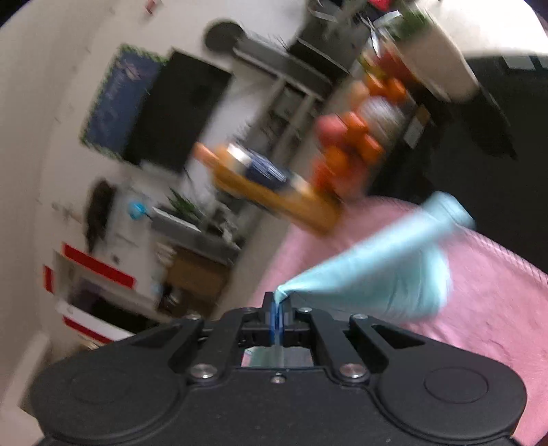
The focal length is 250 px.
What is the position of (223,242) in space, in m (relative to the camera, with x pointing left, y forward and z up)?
(0.535, 2.389, -0.042)

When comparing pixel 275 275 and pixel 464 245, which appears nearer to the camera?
pixel 464 245

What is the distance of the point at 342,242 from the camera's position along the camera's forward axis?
16.97 inches

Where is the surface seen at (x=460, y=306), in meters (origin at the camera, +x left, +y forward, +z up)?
(-0.178, 0.198, -0.067)

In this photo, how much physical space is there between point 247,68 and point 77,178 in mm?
2050

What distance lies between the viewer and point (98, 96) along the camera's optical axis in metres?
1.734

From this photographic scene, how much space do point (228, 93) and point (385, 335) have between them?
7.792ft

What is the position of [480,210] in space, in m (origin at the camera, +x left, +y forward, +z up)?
(-0.218, 0.213, 0.030)

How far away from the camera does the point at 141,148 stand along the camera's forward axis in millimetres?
2024

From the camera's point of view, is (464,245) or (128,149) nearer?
(464,245)

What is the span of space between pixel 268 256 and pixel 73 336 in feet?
11.367

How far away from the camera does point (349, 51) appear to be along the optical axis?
5.317ft

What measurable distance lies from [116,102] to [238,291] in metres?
2.136

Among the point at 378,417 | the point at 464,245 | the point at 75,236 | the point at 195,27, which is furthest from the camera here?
the point at 75,236

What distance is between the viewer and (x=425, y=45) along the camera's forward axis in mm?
225

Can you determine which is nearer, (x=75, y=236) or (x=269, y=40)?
(x=269, y=40)

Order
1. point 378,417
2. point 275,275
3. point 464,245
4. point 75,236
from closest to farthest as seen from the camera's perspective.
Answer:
point 378,417, point 464,245, point 275,275, point 75,236

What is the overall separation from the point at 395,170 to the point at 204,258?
2267 mm

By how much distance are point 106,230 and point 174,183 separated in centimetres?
88.5

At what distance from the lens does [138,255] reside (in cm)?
248.1

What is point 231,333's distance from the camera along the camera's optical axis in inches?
3.10

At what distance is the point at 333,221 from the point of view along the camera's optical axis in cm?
46.3

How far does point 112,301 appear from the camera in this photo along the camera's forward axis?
299.3cm
